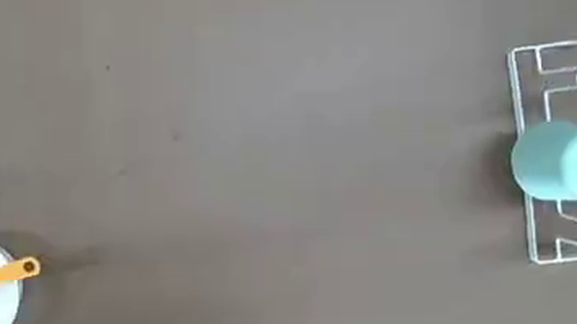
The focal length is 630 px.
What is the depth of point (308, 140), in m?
0.67
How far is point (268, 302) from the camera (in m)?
0.68
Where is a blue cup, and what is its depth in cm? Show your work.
Location: (564, 162)
Opposite edges: (569, 122), (569, 199)
Size in the image = 199 - 122 = 77 px
Actual size ≈ 6.9 cm
Depth = focal length × actual size / size in the image = 630 × 6.9 / 77 = 56.5 cm
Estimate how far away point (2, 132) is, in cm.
67.3
